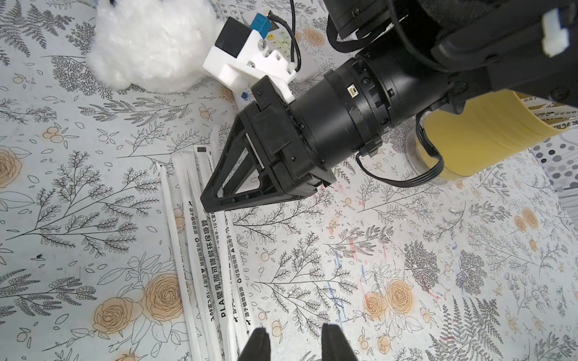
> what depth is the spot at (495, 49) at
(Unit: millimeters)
112 mm
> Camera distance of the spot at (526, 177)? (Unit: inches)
19.7 in
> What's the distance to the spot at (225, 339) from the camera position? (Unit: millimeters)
215 mm
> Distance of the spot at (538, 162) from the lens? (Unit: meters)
0.545 m
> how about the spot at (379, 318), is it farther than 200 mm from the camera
yes
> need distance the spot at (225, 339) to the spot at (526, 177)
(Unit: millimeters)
631 mm
